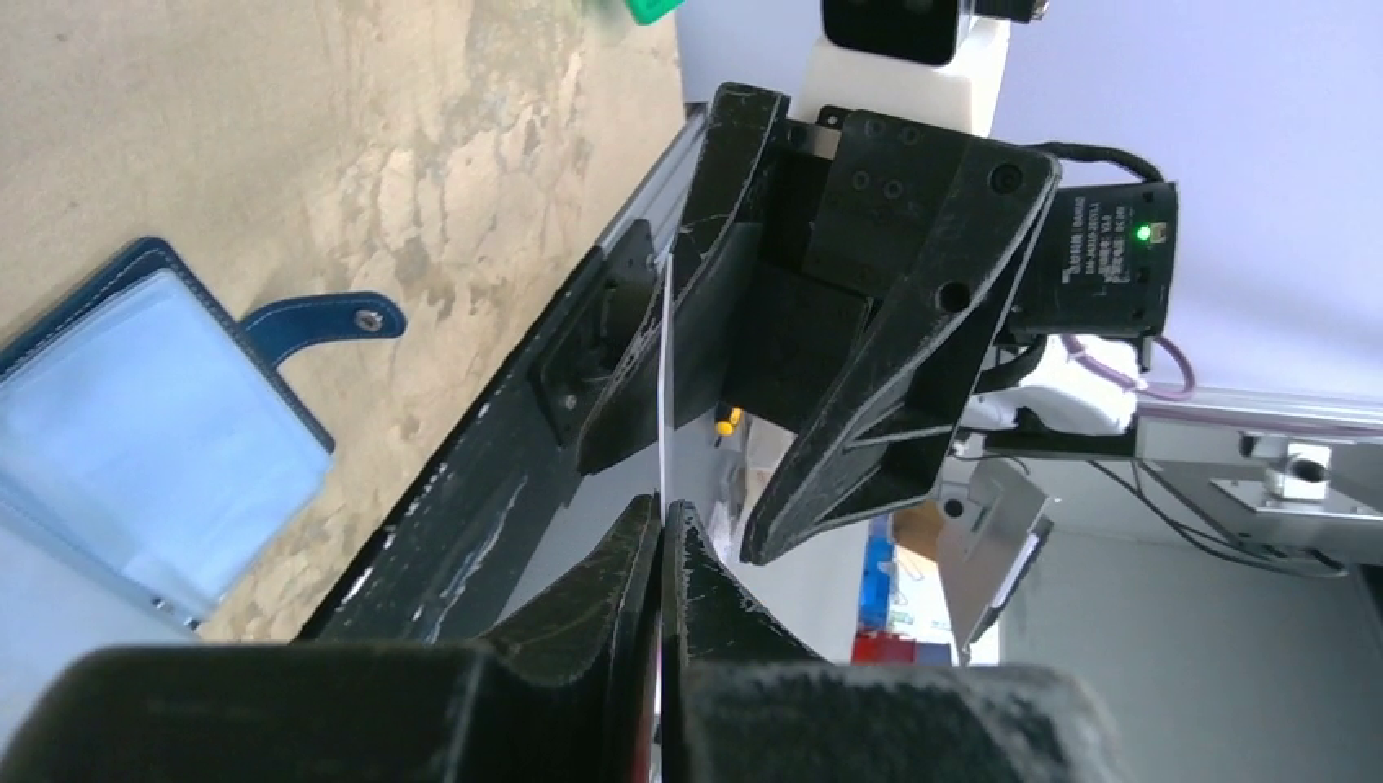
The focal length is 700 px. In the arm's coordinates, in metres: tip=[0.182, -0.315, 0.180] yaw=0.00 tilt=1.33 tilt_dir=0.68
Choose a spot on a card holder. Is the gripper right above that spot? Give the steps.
Card holder: pixel (165, 447)
Spot straight below the gripper: (117, 447)
Offset right in the image ≈ 0.013 m
Offset up in the image ≈ -0.003 m
Image right, in the arm's axes = (cos(yaw), sin(yaw)) = (cos(0.00), sin(0.00)) = (1.000, 0.000)
Image up, in the arm's axes = (-sin(yaw), cos(yaw)) = (0.000, 1.000)
Move = offset right × image right + offset up × image up = 0.013 × (1.000, 0.000) + (-0.003) × (0.000, 1.000) = (0.013, -0.003) m
Goal = tip + move = (0.182, -0.315) + (0.013, -0.003) = (0.195, -0.318) m
Distance to move = √(0.013² + (-0.003)²) = 0.013 m
Lined up (within 0.02 m)? 0.013 < 0.02, so yes
